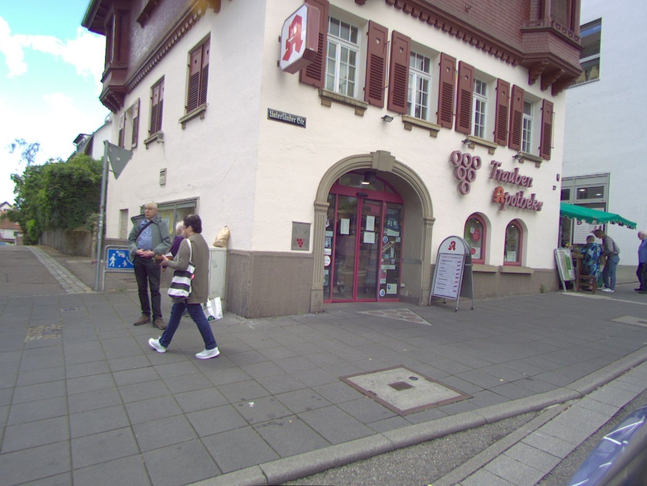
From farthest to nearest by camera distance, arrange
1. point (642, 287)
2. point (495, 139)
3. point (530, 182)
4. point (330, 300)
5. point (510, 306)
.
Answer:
1. point (642, 287)
2. point (530, 182)
3. point (495, 139)
4. point (510, 306)
5. point (330, 300)

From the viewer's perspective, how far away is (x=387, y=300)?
28.6 ft

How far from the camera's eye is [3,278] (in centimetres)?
958

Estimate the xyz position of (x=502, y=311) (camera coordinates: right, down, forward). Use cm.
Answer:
(348, 129, 813)

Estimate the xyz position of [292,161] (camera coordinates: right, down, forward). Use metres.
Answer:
(-0.53, -1.33, 6.84)

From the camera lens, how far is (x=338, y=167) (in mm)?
7311

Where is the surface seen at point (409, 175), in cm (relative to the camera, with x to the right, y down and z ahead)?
(176, -133, 837)

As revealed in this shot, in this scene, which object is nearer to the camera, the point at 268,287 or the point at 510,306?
the point at 268,287

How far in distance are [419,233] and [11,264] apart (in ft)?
41.6

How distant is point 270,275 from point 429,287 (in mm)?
3774

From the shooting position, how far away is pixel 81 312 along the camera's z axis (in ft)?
20.8

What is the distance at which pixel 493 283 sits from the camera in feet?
32.9

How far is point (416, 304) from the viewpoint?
27.4ft

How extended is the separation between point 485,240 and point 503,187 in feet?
4.21

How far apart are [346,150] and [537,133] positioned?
671 cm

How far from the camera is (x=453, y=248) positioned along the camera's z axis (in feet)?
27.7

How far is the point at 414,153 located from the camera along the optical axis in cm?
847

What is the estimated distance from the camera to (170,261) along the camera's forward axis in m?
4.40

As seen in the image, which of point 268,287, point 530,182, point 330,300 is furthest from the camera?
point 530,182

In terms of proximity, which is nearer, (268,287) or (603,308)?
(268,287)

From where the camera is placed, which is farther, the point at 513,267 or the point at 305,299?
the point at 513,267

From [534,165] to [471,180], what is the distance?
260 cm

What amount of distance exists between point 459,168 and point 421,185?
1.15 metres
